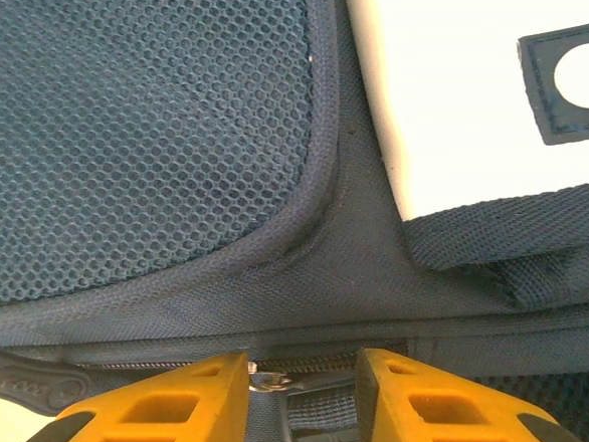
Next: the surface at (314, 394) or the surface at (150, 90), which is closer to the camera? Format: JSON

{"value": "surface at (150, 90)"}

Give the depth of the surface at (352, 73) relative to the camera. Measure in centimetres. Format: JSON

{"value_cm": 9.6}

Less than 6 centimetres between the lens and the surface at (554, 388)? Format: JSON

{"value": false}

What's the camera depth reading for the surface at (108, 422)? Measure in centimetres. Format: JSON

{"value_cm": 6.1}

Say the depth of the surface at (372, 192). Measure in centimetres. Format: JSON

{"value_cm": 10.7}

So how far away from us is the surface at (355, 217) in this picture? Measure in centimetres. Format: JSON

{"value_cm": 10.7}

